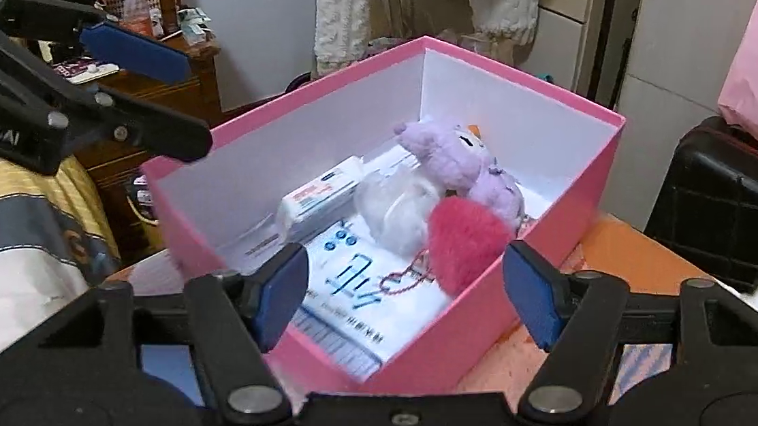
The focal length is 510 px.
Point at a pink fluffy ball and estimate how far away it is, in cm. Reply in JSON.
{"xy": [467, 237], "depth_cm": 31.5}
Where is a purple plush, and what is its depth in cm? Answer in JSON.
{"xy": [452, 154], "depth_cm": 35.0}
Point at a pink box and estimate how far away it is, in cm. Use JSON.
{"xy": [554, 138], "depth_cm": 41.3}
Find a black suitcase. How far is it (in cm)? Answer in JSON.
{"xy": [747, 215], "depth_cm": 71.2}
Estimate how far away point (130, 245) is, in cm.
110.3
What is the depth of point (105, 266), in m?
0.837
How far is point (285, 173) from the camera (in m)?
0.400
